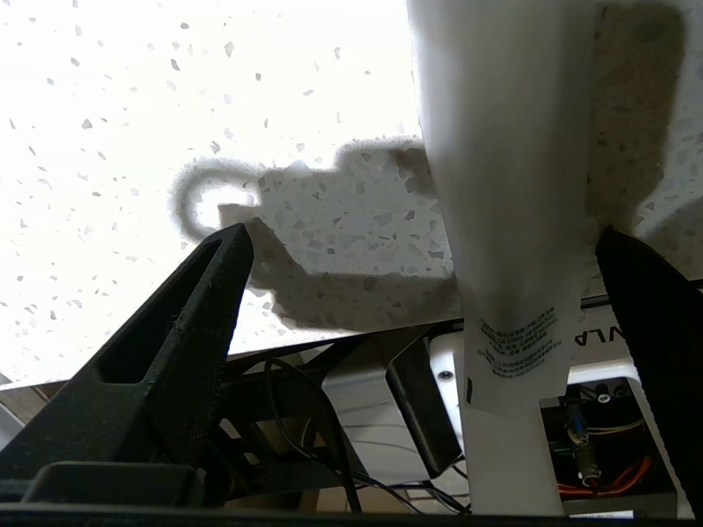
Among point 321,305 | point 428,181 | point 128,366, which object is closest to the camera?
point 128,366

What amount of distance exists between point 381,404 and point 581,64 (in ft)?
1.006

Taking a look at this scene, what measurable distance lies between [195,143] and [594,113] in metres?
0.095

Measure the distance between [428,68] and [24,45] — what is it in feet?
0.303

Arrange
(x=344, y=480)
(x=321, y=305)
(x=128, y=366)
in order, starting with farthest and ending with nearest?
(x=344, y=480) → (x=321, y=305) → (x=128, y=366)

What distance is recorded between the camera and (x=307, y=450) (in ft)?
1.362

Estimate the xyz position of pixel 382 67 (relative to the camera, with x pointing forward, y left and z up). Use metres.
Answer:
(0.105, -0.007, 0.043)

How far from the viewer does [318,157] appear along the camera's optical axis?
0.392ft

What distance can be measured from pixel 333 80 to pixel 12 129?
0.084m

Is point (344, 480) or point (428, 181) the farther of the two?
point (344, 480)

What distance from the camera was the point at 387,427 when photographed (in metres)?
0.374

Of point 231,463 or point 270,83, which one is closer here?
point 270,83

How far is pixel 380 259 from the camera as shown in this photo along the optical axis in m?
0.134

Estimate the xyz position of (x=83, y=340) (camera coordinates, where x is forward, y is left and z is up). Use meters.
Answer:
(0.171, 0.092, -0.027)

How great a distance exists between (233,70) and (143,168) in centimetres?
3.8

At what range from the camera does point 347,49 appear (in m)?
0.104

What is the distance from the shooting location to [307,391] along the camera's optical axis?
37.1cm

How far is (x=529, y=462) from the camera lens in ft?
0.797

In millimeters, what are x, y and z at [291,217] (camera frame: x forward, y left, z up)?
(131, 16, 12)

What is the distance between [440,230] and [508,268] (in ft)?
0.074

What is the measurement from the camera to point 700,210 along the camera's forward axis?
0.367 ft

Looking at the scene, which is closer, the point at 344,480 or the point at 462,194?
the point at 462,194

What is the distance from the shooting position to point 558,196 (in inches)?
4.10
